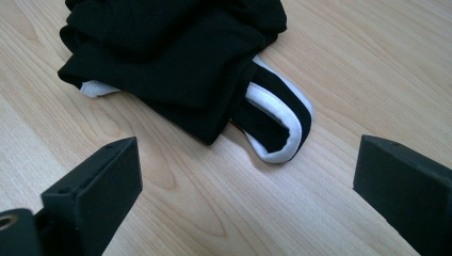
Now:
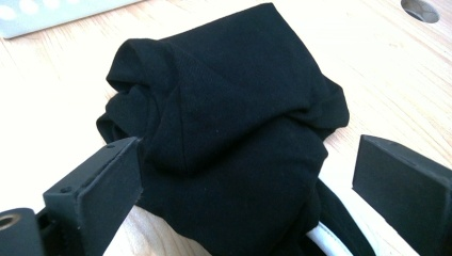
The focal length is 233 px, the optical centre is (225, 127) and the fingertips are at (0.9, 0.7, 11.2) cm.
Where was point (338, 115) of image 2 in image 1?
[276, 17]
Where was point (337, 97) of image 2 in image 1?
[275, 3]
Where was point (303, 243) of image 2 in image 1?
[247, 107]
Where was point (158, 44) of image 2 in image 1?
out of view
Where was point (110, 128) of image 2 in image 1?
[73, 37]
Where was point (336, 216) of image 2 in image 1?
[272, 81]
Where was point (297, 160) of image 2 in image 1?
[230, 31]
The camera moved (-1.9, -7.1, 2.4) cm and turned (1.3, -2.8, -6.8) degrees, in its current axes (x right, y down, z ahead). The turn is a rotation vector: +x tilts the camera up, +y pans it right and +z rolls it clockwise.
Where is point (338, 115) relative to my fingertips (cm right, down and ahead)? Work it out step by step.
In image 1: (276, 17)
Lens distortion: small
Without the rotation = (276, 17) rotated by (-1.3, 2.8, 6.8) degrees = (300, 29)
Disparity in y = 29 - 115 = -86 px
Pixels from centre = 29 - 127 = -98 px
Depth = (focal length * move down - pixels from centre * move ahead) / disparity = (233 * (-7.1) - (-98) * 2.4) / (-86) = (-1654.3 - (-235.2)) / (-86) = -1419.1 / (-86) = 16.5 cm
Right of the camera = (x - centre x) * depth / focal length = (338 - 225) * 16.5 / 233 = 8.0 cm
Down from the camera = (y - centre y) * depth / focal length = (115 - 127) * 16.5 / 233 = -0.8 cm
Offset = (right, down, depth) - fingertips = (8.0, -0.8, 16.5) - (0.9, 0.7, 11.2) = (7.1, -1.5, 5.3) cm
Between the fingers? no
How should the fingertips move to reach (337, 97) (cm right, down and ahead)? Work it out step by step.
In image 1: (275, 3)
Lens distortion: small
Without the rotation = (275, 3) rotated by (-1.3, 2.8, 6.8) degrees = (301, 16)
Disparity in y = 16 - 97 = -81 px
Pixels from centre = 16 - 127 = -111 px
Depth = (focal length * move down - pixels from centre * move ahead) / disparity = (233 * (-7.1) - (-111) * 2.4) / (-81) = (-1654.3 - (-266.4)) / (-81) = -1387.9 / (-81) = 17.1 cm
Right of the camera = (x - centre x) * depth / focal length = (337 - 225) * 17.1 / 233 = 8.2 cm
Down from the camera = (y - centre y) * depth / focal length = (97 - 127) * 17.1 / 233 = -2.2 cm
Offset = (right, down, depth) - fingertips = (8.2, -2.2, 17.1) - (0.9, 0.7, 11.2) = (7.3, -2.9, 5.9) cm
Between the fingers? no
